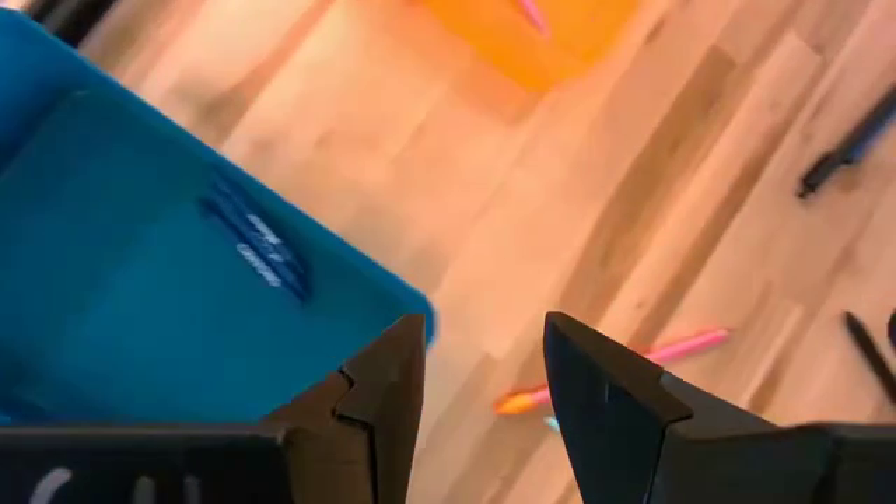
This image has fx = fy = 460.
- remaining stroke from the fingertips to the dark blue bin @ (170, 280) (inches): 6.0
- the dark blue bin @ (170, 280) lateral side relative to the gripper: left
